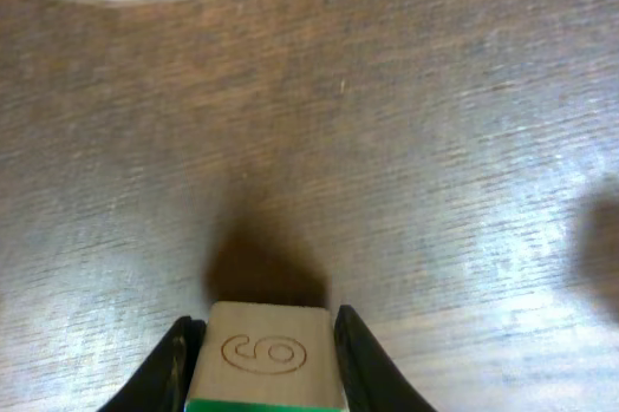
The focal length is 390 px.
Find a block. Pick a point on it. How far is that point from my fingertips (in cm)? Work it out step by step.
Where the fingertips would meet: pixel (253, 336), depth ≈ 9.5 cm
Block: pixel (265, 370), depth ≈ 7.7 cm
Ahead = object depth − fingertip depth = 7.7 − 9.5 = -1.8 cm
Right of the fingertips ≈ 0.2 cm
Down from the fingertips ≈ 0.1 cm
Straight-line distance = √(ahead² + right² + down²) = √((-1.8)² + 0.2² + 0.1²) = 1.8 cm
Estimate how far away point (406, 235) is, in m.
0.10
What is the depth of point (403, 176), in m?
0.09
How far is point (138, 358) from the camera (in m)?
0.12
